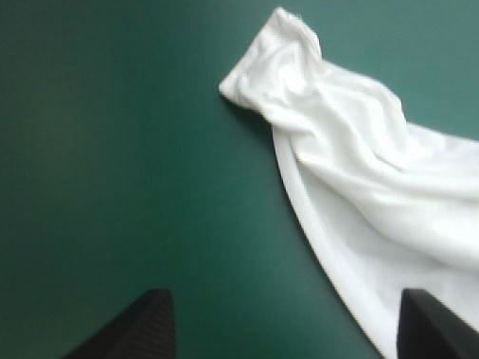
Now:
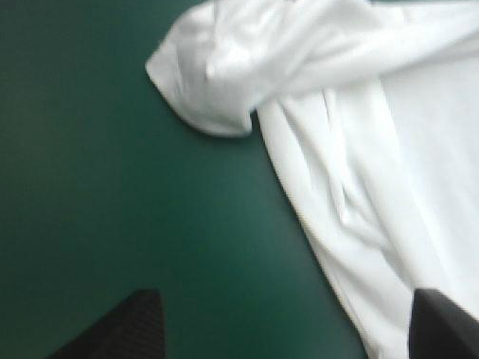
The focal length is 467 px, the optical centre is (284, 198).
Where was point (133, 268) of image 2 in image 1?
[154, 137]
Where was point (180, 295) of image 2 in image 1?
[194, 164]
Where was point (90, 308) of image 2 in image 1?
[110, 168]
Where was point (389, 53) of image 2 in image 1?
out of view
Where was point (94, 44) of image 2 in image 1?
out of view
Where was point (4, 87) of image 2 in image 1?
out of view
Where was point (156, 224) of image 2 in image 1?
[179, 101]
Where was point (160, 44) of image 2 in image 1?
out of view
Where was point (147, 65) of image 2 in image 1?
out of view
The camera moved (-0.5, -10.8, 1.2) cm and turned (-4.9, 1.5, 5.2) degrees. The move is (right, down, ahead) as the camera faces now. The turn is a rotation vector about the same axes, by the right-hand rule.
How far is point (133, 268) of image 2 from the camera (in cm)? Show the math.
In image 1: (154, 137)
Lens distortion: small
Without the rotation = (154, 137) rotated by (4.9, -1.5, -5.2) degrees = (132, 108)
Shift in y = 108 − 268 = -160 px
Pixels from centre = 108 − 198 = -90 px
Depth = (focal length × move down − pixels from centre × move ahead) ÷ shift = (467 × (-10.8) − (-90) × 1.2) ÷ (-160) = (-5043.6 − (-108)) ÷ (-160) = -4935.6 ÷ (-160) = 30.8 cm
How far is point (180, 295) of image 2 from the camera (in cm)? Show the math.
In image 1: (194, 164)
Lens distortion: small
Without the rotation = (194, 164) rotated by (4.9, -1.5, -5.2) degrees = (176, 132)
Shift in y = 132 − 295 = -163 px
Pixels from centre = 132 − 198 = -66 px
Depth = (focal length × move down − pixels from centre × move ahead) ÷ shift = (467 × (-10.8) − (-66) × 1.2) ÷ (-163) = (-5043.6 − (-79.2)) ÷ (-163) = -4964.4 ÷ (-163) = 30.5 cm
